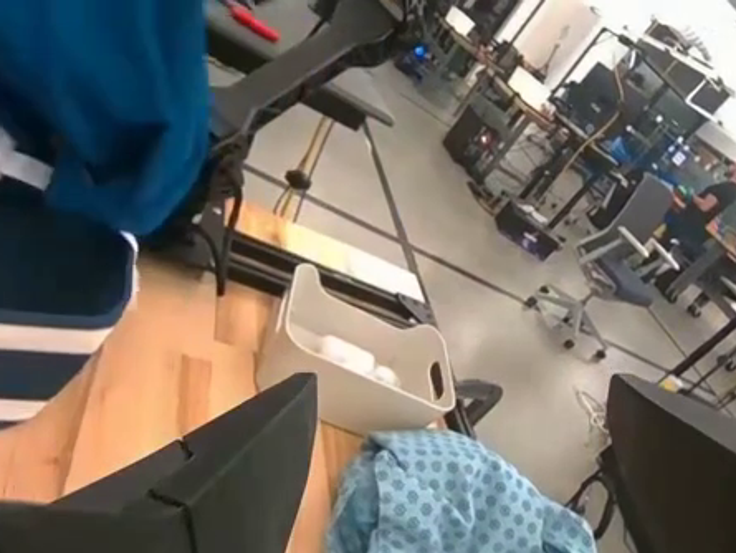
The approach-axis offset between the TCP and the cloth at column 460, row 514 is 10.4 inches.
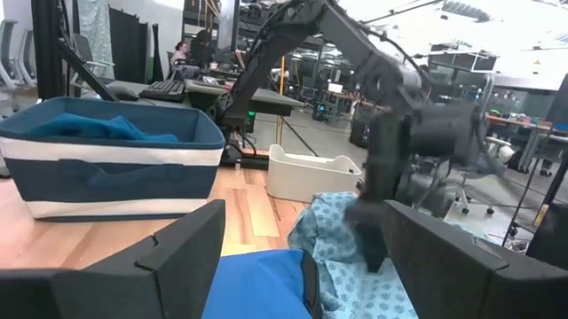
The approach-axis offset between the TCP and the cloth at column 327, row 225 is 8.8 inches.
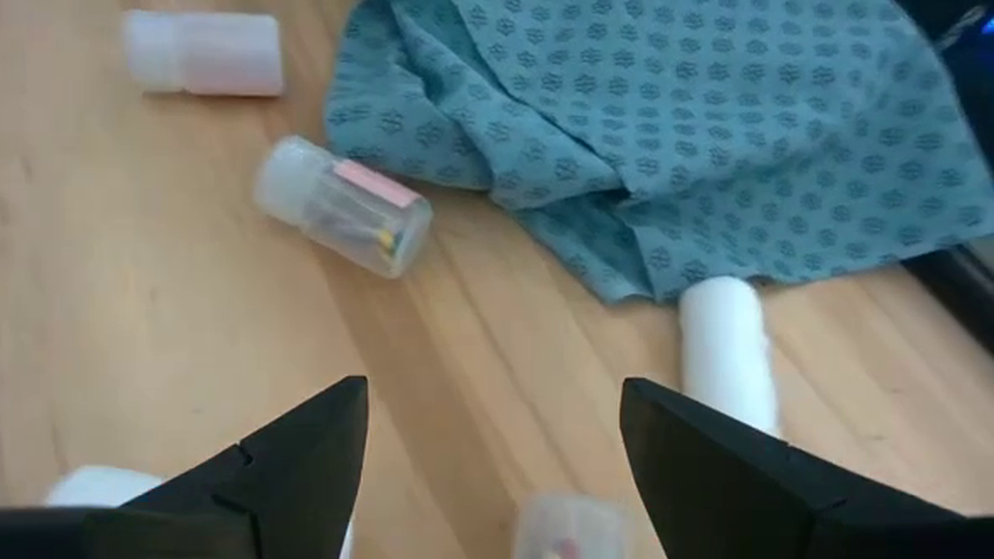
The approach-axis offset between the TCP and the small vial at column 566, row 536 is 1.1 inches.
